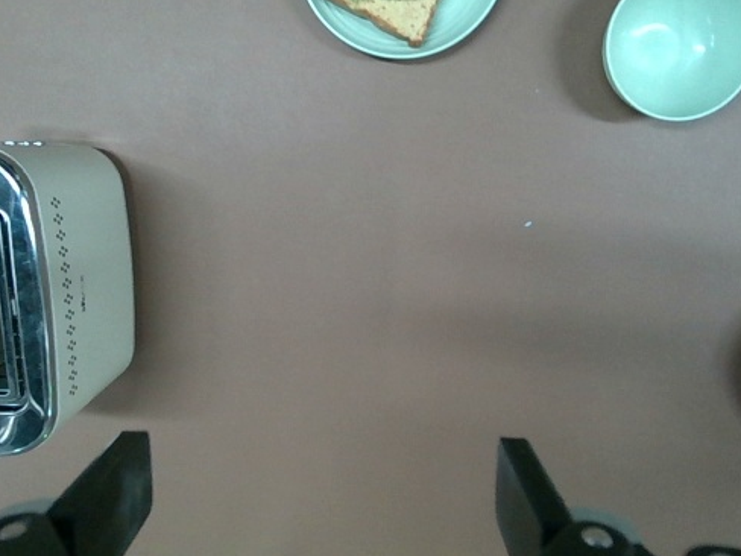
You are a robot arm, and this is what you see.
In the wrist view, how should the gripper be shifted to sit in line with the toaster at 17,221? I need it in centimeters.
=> 24.8 centimetres left, then 5.7 centimetres up
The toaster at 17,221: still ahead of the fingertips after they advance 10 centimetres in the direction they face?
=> yes
